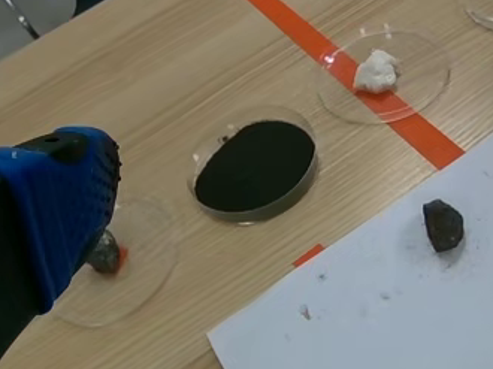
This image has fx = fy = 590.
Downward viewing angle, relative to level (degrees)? roughly 48 deg
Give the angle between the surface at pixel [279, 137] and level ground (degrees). roughly 3 deg
